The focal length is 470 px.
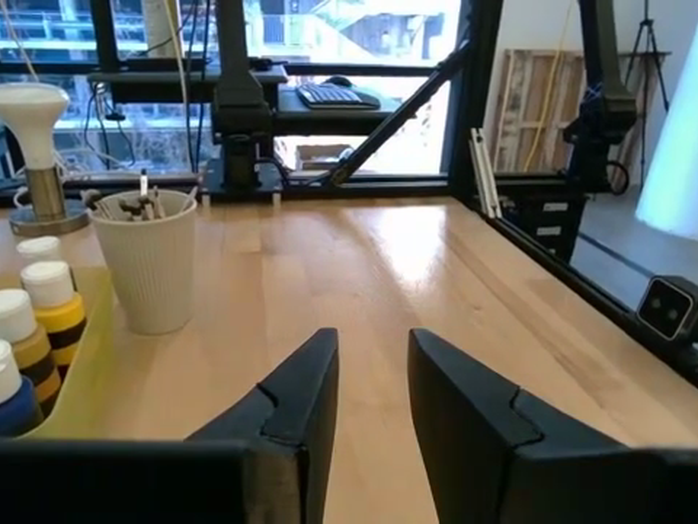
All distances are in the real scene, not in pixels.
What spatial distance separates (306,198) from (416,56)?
327.7cm

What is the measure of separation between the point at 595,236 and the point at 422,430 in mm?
3375

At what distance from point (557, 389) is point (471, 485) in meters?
0.34

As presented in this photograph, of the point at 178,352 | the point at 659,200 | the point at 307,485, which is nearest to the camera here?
the point at 307,485

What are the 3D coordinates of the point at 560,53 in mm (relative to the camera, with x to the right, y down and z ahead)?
(1479, -1464, 3362)

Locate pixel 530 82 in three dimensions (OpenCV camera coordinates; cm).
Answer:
(130.5, -130.0, 346.3)

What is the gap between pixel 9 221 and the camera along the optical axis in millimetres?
585

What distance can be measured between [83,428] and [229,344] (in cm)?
13.9

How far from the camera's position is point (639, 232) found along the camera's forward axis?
10.475 ft

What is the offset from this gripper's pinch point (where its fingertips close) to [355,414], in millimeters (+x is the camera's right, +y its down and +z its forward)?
(-1, 86, 220)

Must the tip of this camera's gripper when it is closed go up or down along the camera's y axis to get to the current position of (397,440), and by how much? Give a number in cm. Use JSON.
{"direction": "down", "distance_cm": 9.8}

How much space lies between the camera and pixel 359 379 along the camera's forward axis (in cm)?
36.4

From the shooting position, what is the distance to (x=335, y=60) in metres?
3.53

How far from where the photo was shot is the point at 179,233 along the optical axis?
0.37 meters

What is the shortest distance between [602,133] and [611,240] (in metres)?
2.54

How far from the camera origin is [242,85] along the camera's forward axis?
679 millimetres

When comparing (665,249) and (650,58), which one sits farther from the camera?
(650,58)

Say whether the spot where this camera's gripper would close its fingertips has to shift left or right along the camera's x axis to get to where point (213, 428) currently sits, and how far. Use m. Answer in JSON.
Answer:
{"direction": "left", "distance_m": 0.023}

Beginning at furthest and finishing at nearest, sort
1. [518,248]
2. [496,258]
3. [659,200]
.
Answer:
[659,200] → [518,248] → [496,258]

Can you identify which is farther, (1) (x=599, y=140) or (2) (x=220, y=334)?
(1) (x=599, y=140)

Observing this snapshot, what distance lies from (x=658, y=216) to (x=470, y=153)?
10.184 ft

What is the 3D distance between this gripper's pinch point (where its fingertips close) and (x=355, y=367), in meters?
0.28

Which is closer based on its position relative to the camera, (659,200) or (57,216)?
(57,216)

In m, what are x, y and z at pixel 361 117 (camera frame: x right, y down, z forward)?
(0.029, -0.363, 1.186)

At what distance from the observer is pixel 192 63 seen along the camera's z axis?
1154 mm

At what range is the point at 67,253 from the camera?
1.763ft

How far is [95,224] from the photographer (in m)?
0.35
